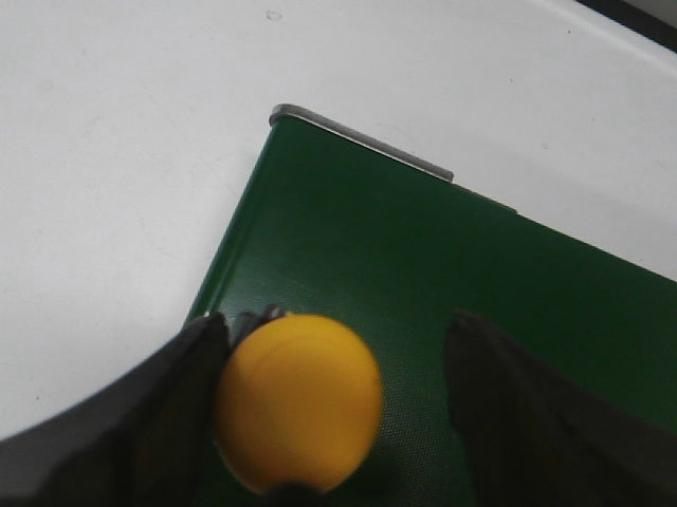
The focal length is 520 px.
### If I'm looking through this camera, how far away is the surface at (236,244) in mm?
199

### Compare the surface at (342,455) with the surface at (233,196): which one is closer to the camera?
surface at (342,455)

### Okay, the surface at (29,375) versus the surface at (498,193): which one's closer to the camera?
surface at (29,375)

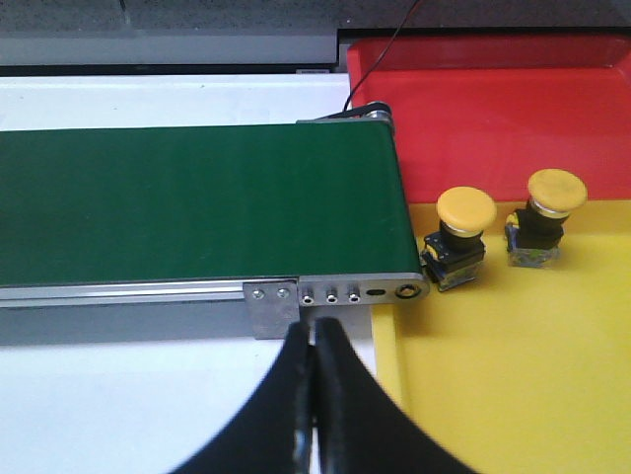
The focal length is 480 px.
### If I'm looking through this camera, how far away is the surface at (476,235) in mm?
322

### Compare the surface at (53,402) with the surface at (351,422): which one is closer to the camera?
surface at (351,422)

### Okay, the surface at (466,261) versus the surface at (273,61): which one's closer to the camera?
surface at (466,261)

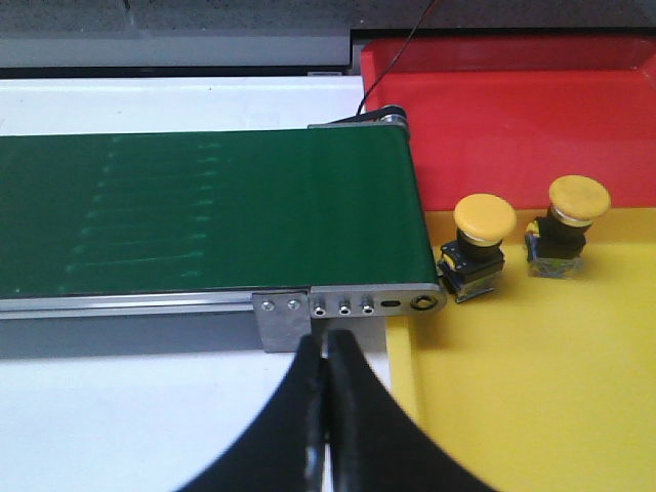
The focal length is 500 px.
### If I'm looking through this camera, how far away is the surface at (287,328) in mm?
317

### Okay, the surface at (227,209) versus the surface at (304,82): which one's closer to the camera?
surface at (227,209)

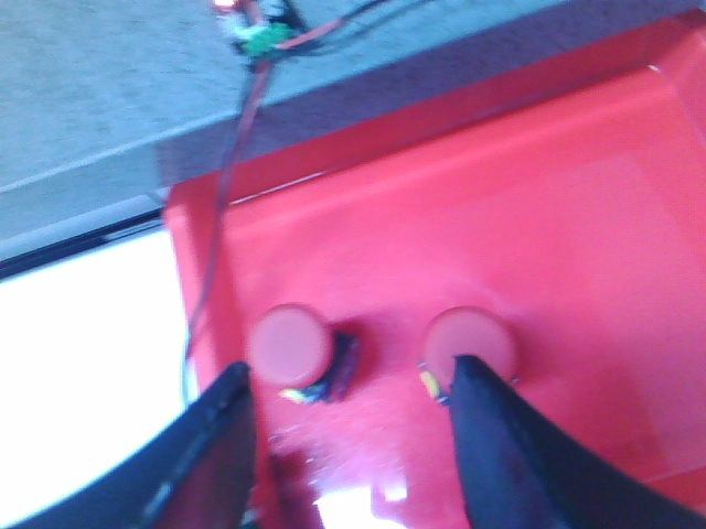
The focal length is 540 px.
### If I'm looking through this camera, how far away is the surface at (404,222) in mm?
322

### Okay, the surface at (50,241) versus the surface at (600,61): which one's closer to the camera?
surface at (600,61)

